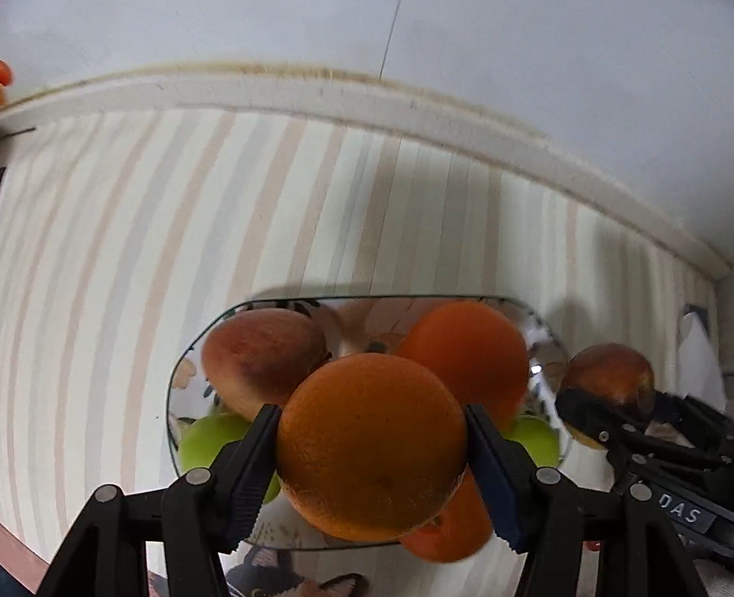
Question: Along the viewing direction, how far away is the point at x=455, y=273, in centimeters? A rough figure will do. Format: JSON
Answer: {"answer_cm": 24}

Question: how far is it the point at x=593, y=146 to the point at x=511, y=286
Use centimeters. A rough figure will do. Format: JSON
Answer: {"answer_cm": 15}

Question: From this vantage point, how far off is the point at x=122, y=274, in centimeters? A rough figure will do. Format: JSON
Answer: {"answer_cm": 21}

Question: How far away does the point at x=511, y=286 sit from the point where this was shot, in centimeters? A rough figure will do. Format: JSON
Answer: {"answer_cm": 25}

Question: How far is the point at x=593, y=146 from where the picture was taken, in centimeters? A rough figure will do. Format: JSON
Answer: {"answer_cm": 22}

